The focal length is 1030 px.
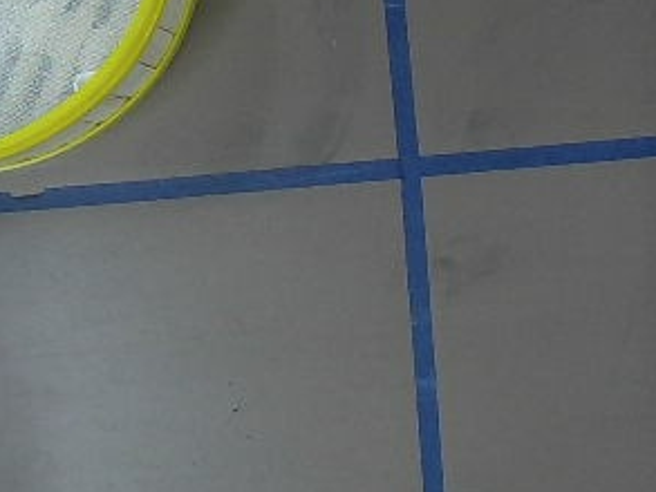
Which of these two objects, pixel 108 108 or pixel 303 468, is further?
pixel 303 468

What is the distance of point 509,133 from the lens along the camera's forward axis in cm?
48.3

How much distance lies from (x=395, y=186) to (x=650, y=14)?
0.473 feet

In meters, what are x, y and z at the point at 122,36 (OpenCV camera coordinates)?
(-0.090, -0.092, 0.454)

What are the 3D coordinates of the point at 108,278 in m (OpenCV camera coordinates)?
(-0.104, 0.015, 0.498)

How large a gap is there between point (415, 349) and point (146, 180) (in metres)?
0.15

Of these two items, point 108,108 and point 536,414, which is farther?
point 536,414

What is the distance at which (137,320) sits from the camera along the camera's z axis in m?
0.50

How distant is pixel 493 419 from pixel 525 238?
8.8cm

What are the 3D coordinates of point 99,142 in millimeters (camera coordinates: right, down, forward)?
(-108, -49, 490)

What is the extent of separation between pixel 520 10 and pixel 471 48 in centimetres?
2.9

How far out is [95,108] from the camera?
1.432ft

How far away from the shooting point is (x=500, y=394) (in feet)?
1.63

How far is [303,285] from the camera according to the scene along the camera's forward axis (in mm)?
495

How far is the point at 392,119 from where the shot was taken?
48.4 centimetres

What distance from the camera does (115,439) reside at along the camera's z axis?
0.51m

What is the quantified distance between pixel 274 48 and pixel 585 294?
0.617 feet

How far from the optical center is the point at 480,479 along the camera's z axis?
50.2cm

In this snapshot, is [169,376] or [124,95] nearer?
[124,95]

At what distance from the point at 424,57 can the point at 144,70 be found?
0.13 metres

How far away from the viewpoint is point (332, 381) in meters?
0.50
